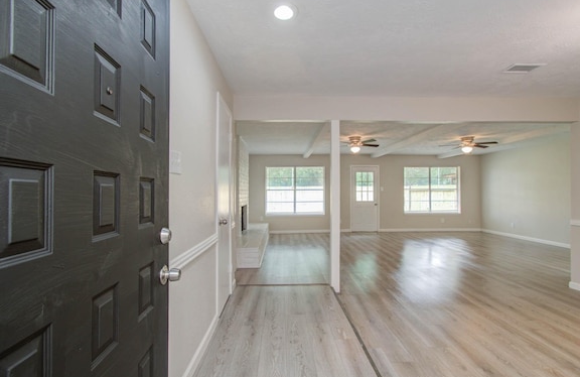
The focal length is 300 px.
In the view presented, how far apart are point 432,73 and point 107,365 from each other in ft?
10.6

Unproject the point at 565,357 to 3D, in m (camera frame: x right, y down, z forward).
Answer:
(1.96, 1.20, 2.10)

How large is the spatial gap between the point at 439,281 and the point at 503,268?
1.51 meters

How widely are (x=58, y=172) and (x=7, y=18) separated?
0.25m

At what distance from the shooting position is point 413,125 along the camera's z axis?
4807mm

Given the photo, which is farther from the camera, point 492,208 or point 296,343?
point 492,208

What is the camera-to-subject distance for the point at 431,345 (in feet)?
7.42

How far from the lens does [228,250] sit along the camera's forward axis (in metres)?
3.14

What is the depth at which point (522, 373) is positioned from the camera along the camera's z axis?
191cm

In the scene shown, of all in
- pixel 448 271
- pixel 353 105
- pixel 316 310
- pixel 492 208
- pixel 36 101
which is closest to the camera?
pixel 36 101

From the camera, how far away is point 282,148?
24.8ft

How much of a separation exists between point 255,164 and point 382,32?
675 centimetres

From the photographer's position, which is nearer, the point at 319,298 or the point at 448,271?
the point at 319,298

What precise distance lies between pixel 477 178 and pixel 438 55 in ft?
26.1

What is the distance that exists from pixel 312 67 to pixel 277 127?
2398 mm

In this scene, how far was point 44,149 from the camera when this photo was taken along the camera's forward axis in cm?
51

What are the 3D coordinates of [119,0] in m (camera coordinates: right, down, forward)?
(-0.42, -0.47, 0.74)

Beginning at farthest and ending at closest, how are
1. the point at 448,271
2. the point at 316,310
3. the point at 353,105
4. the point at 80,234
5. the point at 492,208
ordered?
the point at 492,208 > the point at 448,271 > the point at 353,105 > the point at 316,310 > the point at 80,234

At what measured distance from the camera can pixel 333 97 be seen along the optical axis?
11.7 feet

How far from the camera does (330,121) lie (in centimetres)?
362

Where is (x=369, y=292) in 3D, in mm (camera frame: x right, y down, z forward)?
(926, 1219, 3458)

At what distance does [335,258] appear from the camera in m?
3.64

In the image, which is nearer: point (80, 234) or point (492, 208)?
point (80, 234)
